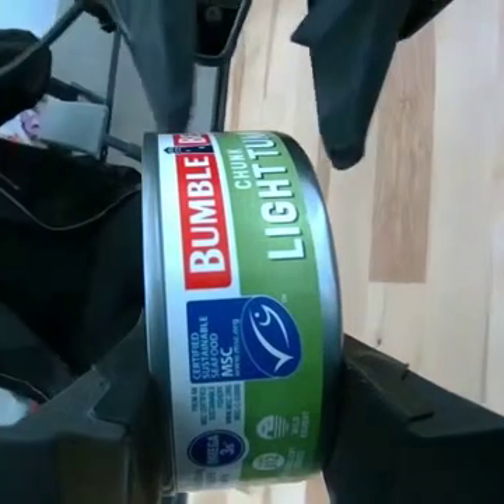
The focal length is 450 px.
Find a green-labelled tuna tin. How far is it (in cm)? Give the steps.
Pixel: (244, 312)
Edge pixels: (147, 313), (340, 306)
Apparent span = √((340 - 147)² + (313 - 306)²) = 193 px
Physical span ≈ 3.5 cm
Depth = focal length × physical span / apparent span = 450 × 3.5 / 193 = 8.2 cm
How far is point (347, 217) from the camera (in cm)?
42.0
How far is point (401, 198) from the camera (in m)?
0.39
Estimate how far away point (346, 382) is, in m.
0.08
